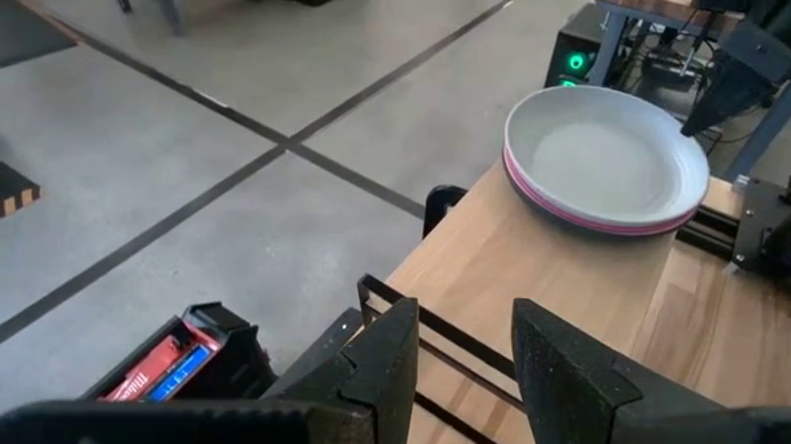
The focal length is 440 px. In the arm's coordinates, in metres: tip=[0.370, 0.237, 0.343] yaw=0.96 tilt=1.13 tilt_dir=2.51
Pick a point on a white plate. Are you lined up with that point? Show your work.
White plate: pixel (598, 150)
Spot straight below the gripper: below the image
Gap right in the image ≈ 0.172 m
Gap up in the image ≈ 0.328 m
Image right, in the arm's axes = (cos(yaw), sin(yaw)) = (cos(0.96), sin(0.96)) = (0.574, 0.819)
Image up, in the arm's axes = (-sin(yaw), cos(yaw)) = (-0.819, 0.574)
Move = gap right · image right + gap up · image up = 0.172 · (0.574, 0.819) + 0.328 · (-0.819, 0.574) = (-0.170, 0.329) m
New position = tip + move = (0.370, 0.237) + (-0.170, 0.329) = (0.200, 0.566) m
Distance to move = √((-0.170)² + 0.329²) = 0.370 m
Lined up (within 0.02 m)? 0.370 ≥ 0.02, so no
